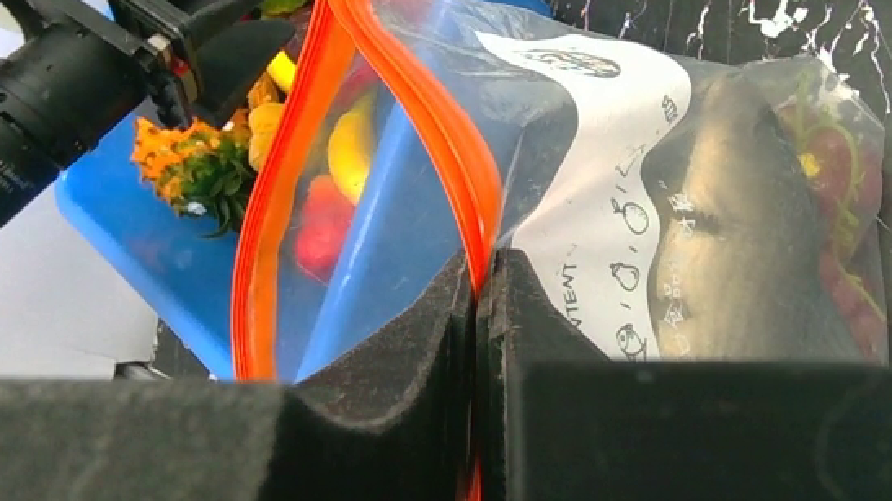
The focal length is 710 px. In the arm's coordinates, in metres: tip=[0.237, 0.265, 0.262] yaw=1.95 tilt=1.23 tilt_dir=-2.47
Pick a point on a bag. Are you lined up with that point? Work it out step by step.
Bag: pixel (623, 170)
Going straight down, the gripper lands at: (817, 313)
Offset right in the image ≈ 0.014 m (measured parallel to the ground, though from here the point appears left of the landing spot)
Offset up in the image ≈ 0.025 m
Image right, in the arm's axes = (cos(yaw), sin(yaw)) = (cos(1.95), sin(1.95)) = (-0.370, 0.929)
Image up, in the arm's axes = (-sin(yaw), cos(yaw)) = (-0.929, -0.370)
Move = offset right × image right + offset up × image up = 0.014 × (-0.370, 0.929) + 0.025 × (-0.929, -0.370) = (-0.028, 0.004) m
New position = tip + move = (0.237, 0.265) + (-0.028, 0.004) = (0.209, 0.269) m
Distance to move = √((-0.028)² + 0.004²) = 0.028 m
Lined up (within 0.02 m)? 0.028 ≥ 0.02, so no
